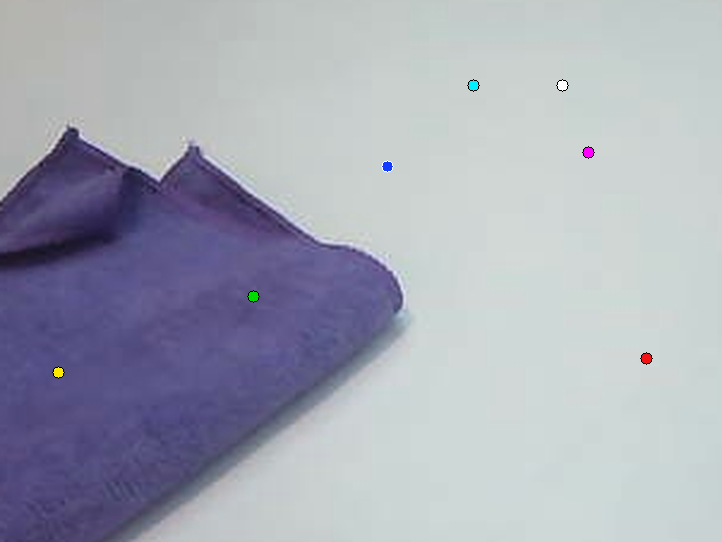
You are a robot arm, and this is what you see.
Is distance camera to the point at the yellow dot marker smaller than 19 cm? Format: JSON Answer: {"result": false}
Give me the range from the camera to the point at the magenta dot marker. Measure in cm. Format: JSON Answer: {"result_cm": 44.2}
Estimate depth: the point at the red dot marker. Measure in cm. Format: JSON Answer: {"result_cm": 33.9}
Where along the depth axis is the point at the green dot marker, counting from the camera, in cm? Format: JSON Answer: {"result_cm": 36.2}
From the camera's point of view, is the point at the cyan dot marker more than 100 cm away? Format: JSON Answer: {"result": false}
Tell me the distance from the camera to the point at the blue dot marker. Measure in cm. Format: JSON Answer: {"result_cm": 45.6}
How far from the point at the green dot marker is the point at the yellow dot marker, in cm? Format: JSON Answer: {"result_cm": 6.2}
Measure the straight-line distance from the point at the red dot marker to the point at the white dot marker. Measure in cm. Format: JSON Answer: {"result_cm": 19.3}
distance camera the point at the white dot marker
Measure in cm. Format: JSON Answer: {"result_cm": 49.4}
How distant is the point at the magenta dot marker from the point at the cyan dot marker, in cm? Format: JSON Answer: {"result_cm": 8.6}
